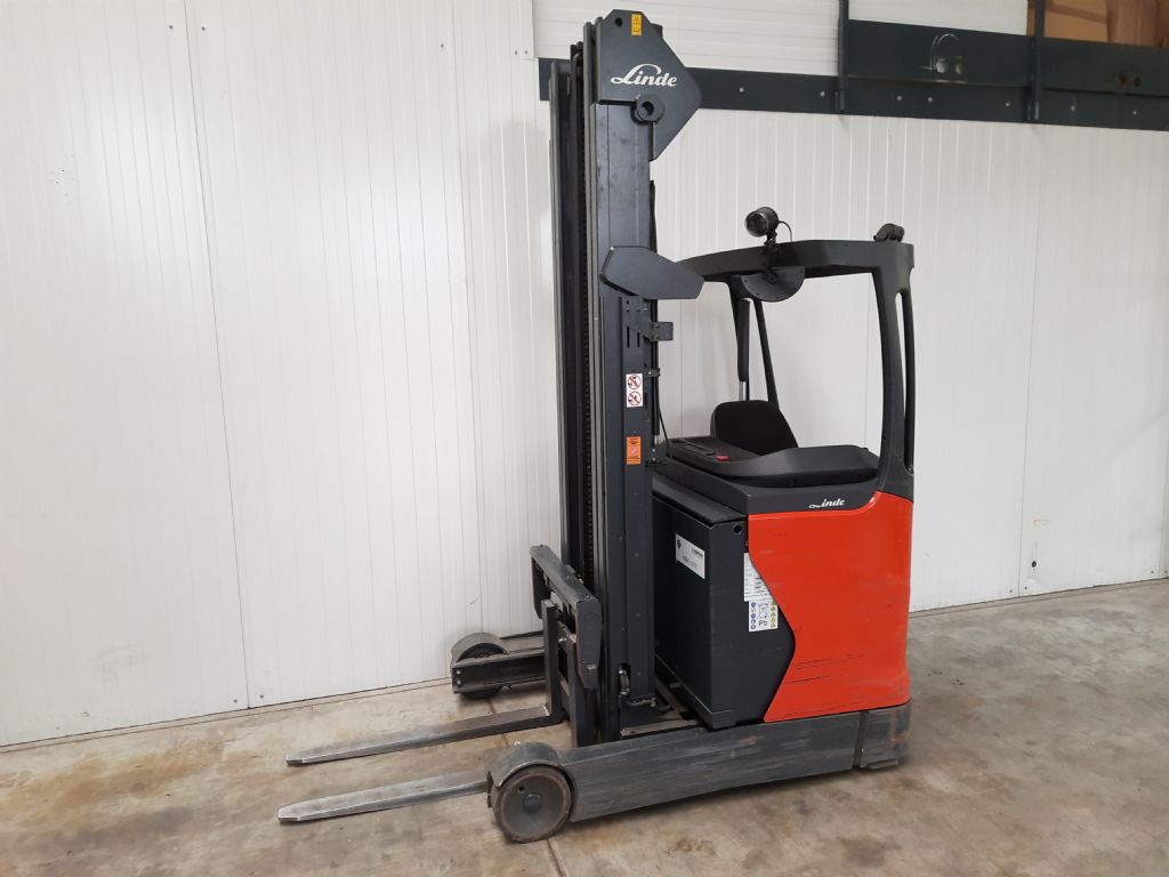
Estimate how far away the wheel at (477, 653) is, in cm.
403.2
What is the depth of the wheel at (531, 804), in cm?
293.6
